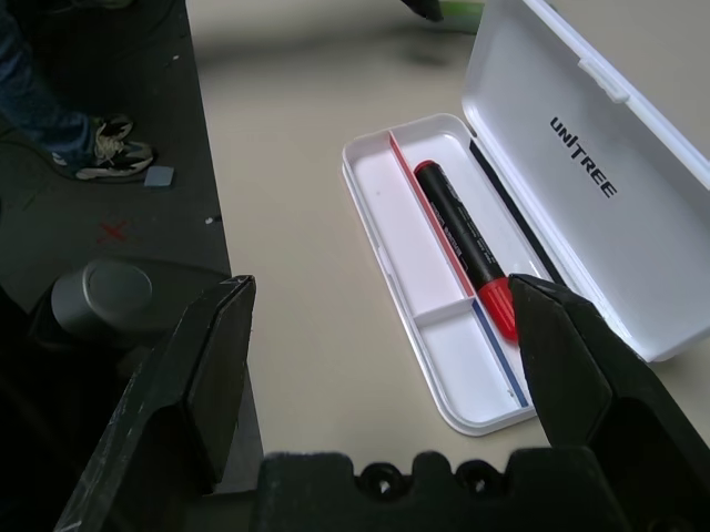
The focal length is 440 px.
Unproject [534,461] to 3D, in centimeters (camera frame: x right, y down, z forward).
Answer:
(2.7, 2.8, 6.2)

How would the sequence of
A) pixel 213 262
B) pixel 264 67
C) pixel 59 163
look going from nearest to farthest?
pixel 264 67
pixel 213 262
pixel 59 163

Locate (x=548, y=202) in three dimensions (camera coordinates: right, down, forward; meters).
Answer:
(0.111, -0.036, 0.240)

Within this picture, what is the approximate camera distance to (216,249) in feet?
3.739

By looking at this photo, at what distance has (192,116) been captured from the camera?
141.0 cm

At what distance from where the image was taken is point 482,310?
9.07 inches

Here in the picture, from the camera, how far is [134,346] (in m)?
0.427

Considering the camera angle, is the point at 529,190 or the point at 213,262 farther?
the point at 213,262

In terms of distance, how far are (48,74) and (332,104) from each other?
5.866 feet

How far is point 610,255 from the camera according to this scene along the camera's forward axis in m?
0.203

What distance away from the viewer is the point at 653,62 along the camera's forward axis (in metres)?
0.320

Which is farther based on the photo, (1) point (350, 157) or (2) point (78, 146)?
(2) point (78, 146)

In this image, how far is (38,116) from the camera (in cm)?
111.0

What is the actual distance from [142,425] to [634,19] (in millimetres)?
446

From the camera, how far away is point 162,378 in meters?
0.079

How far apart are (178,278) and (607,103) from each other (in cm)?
40.4

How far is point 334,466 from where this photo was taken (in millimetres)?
62

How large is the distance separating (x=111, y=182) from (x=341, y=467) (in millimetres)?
1441

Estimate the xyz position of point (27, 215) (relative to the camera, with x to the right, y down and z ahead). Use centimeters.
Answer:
(-93.0, -14.8, 125.1)

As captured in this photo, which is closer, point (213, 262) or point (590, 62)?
point (590, 62)

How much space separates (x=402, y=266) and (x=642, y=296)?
11.8cm

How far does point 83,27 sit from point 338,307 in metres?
2.107

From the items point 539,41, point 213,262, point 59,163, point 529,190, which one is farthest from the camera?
point 59,163
